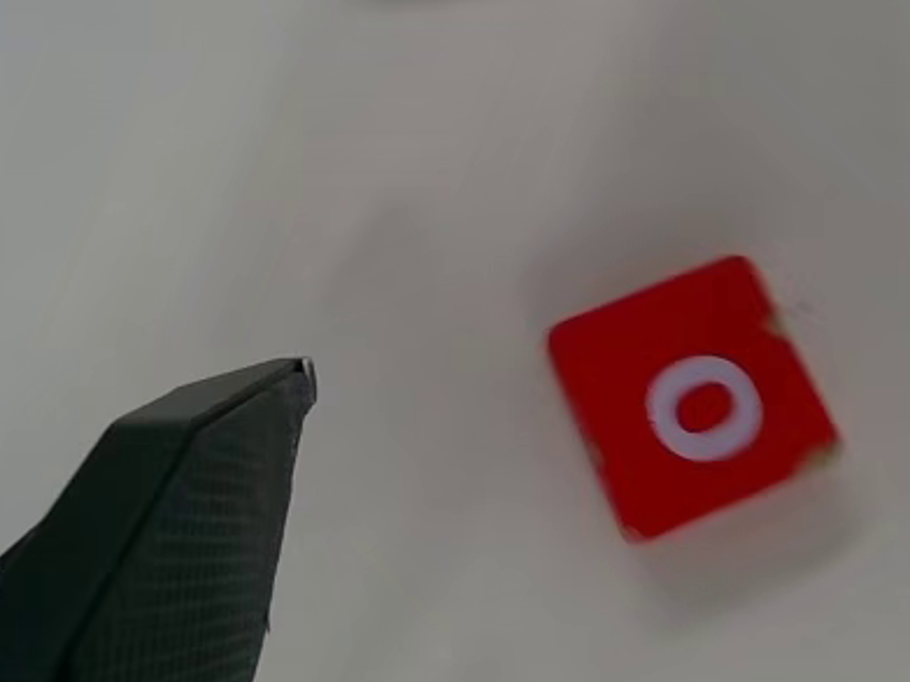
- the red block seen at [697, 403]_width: 3.1 cm
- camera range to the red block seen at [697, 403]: 12.3 cm
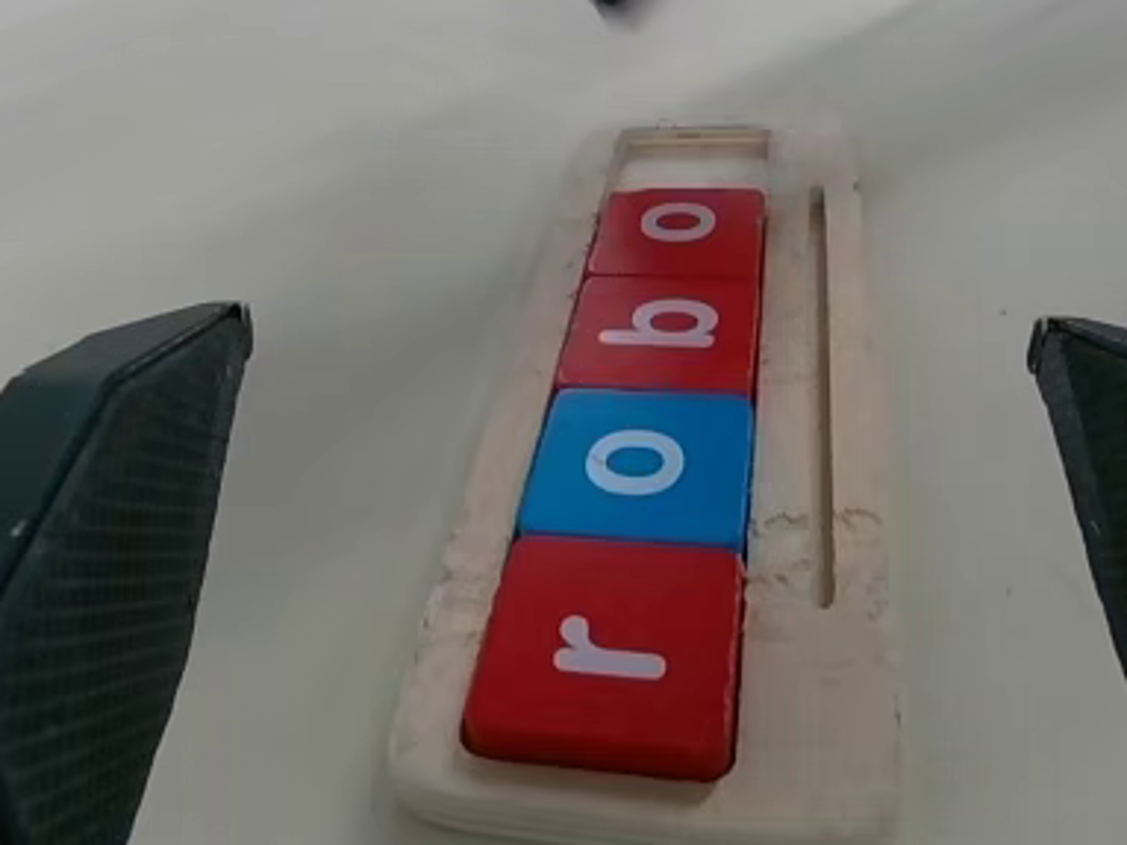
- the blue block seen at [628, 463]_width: 2.9 cm
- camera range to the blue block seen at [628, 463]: 15.7 cm
